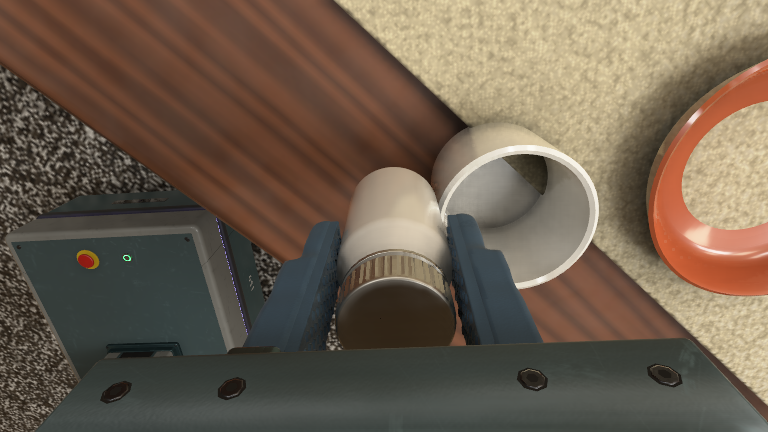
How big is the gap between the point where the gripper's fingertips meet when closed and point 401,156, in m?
0.097

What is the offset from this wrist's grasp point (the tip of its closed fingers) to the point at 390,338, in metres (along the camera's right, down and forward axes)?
(-0.002, 0.027, -0.044)

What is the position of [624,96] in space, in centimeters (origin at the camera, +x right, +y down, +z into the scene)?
(13.0, -6.4, 22.0)

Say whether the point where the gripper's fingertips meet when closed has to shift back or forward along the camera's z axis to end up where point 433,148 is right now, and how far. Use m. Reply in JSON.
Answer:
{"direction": "forward", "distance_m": 0.083}

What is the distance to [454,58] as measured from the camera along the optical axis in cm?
21.5

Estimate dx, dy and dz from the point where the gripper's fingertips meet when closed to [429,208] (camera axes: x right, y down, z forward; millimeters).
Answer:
(13, -12, -7)

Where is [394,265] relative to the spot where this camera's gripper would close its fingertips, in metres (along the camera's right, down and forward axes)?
(-0.001, 0.005, -0.048)

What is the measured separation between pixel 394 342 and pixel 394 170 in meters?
0.086

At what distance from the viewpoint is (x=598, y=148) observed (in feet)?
0.761

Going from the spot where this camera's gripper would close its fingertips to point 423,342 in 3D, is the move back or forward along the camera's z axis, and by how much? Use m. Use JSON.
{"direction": "back", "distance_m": 0.043}

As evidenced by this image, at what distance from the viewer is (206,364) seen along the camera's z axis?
0.075 m

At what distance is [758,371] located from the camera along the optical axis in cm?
29.5

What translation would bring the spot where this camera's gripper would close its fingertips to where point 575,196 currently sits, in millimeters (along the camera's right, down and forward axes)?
(91, -19, 40)

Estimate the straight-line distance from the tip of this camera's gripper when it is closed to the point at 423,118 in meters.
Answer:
0.102

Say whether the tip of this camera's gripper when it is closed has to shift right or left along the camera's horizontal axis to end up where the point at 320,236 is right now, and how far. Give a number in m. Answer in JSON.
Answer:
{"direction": "left", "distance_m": 0.027}

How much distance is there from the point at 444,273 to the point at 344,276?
0.034 metres

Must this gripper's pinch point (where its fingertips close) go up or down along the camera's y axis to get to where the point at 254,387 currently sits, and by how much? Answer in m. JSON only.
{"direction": "down", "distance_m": 0.020}

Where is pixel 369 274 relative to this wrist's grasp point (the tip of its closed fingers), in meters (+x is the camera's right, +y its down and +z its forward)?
(-0.008, 0.007, -0.048)

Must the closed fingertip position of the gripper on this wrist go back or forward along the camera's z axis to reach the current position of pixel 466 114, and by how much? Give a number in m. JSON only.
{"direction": "forward", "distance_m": 0.064}

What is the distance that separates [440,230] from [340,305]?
49mm
